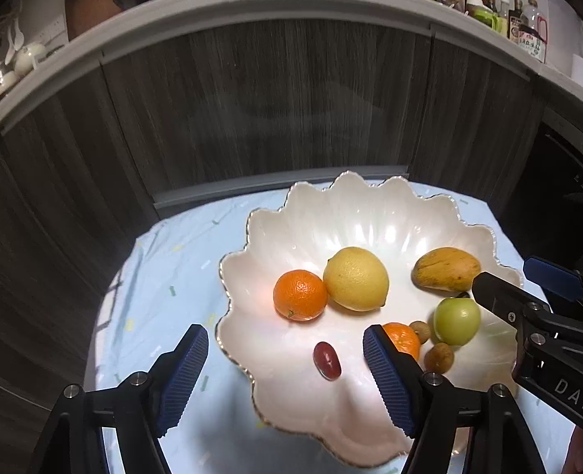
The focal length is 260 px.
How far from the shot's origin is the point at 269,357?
7.24 inches

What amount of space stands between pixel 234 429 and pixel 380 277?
0.591 feet

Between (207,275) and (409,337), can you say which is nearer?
(409,337)

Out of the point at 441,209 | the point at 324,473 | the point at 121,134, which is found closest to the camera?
the point at 324,473

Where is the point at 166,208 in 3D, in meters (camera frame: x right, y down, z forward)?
(-0.275, -0.068, 0.514)

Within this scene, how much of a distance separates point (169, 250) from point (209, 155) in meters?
0.234

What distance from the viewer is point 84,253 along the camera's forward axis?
0.551m

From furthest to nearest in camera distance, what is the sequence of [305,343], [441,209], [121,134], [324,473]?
[121,134]
[441,209]
[305,343]
[324,473]

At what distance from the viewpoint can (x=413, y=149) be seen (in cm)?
50.3

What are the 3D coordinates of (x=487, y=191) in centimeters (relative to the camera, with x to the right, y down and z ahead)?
(60.5, -15.9, 60.7)

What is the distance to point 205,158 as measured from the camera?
460mm

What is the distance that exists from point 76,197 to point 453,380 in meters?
0.738

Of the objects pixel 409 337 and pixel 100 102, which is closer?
pixel 409 337

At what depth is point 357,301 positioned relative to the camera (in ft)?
0.680

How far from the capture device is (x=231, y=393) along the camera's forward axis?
0.183 meters

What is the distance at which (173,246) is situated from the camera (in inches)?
12.00

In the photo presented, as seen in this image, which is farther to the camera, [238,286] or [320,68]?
[320,68]

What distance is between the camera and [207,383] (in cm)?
18.8

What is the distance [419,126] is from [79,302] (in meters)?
1.044

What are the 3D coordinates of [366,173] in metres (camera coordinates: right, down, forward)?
(0.162, -0.139, 0.526)

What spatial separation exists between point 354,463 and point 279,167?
1.606 feet

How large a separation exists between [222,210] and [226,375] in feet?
0.746

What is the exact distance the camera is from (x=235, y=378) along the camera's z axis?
0.193 metres
